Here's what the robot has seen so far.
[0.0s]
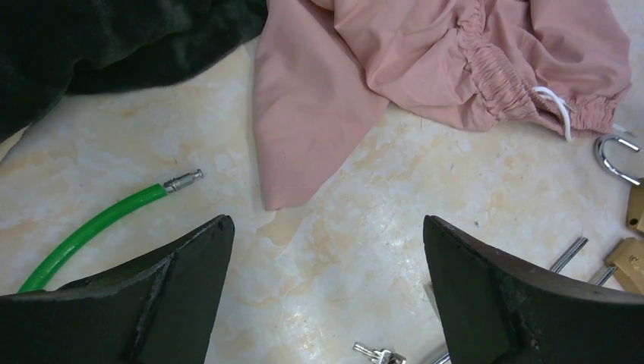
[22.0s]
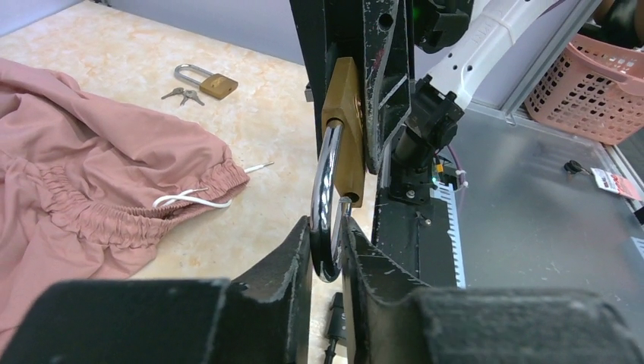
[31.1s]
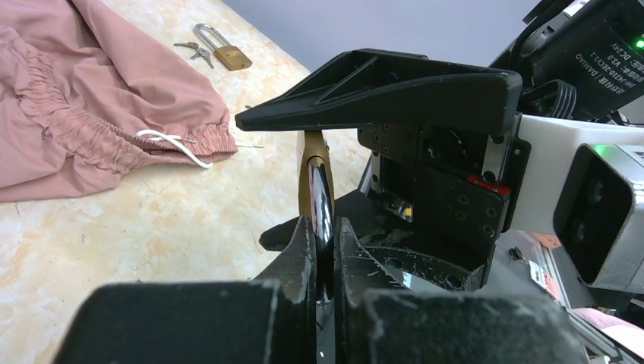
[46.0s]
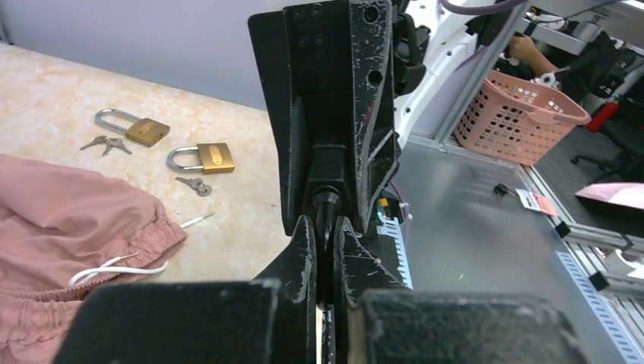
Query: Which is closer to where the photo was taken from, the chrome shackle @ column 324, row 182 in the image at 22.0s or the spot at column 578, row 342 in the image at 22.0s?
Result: The spot at column 578, row 342 in the image at 22.0s.
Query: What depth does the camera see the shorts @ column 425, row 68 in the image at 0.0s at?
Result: 0.319 metres.
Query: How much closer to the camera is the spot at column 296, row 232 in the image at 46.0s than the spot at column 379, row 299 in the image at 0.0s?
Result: 0.178 metres.
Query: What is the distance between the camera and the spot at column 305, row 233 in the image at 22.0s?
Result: 0.119 metres.
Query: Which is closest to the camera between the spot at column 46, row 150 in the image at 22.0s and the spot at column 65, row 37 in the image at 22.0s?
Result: The spot at column 46, row 150 in the image at 22.0s.
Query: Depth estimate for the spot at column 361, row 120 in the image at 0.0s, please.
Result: 0.306 metres.
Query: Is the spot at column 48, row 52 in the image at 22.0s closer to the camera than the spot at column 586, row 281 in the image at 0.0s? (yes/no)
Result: No.
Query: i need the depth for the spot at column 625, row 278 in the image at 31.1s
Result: 0.107 metres.
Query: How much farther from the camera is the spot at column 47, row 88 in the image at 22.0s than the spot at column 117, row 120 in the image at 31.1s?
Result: 0.055 metres.
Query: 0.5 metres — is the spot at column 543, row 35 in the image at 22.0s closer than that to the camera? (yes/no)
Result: No.
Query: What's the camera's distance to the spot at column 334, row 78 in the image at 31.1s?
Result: 0.181 metres.
